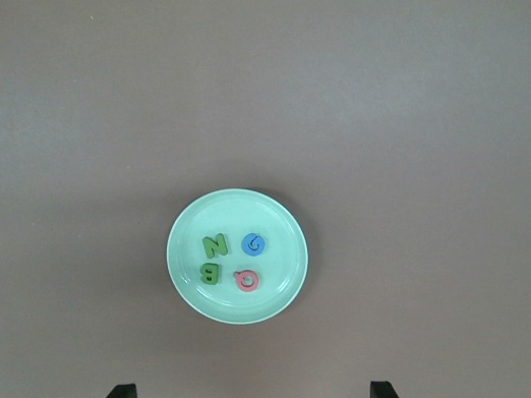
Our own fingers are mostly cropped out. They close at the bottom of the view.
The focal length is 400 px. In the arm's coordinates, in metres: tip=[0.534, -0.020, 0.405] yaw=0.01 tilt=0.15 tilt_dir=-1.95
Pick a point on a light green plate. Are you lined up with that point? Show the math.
Light green plate: at (207, 251)
Spot straight below the gripper: (285, 217)
Error right in the picture ~ -0.115 m
Error up in the picture ~ -0.052 m
Picture right, in the arm's axes = (cos(yaw), sin(yaw)) = (cos(0.01), sin(0.01)) = (1.000, 0.010)
Picture up, in the arm's axes = (-sin(yaw), cos(yaw)) = (-0.010, 1.000)
Move = error right * picture right + error up * picture up = -0.115 * (1.000, 0.010) + (-0.052) * (-0.010, 1.000) = (-0.114, -0.053) m
New position = tip + move = (0.534, -0.020) + (-0.114, -0.053) = (0.420, -0.073) m
Length of the move = sqrt((-0.114)**2 + (-0.053)**2) = 0.126 m
Lined up (within 0.02 m)? 0.126 >= 0.02, so no
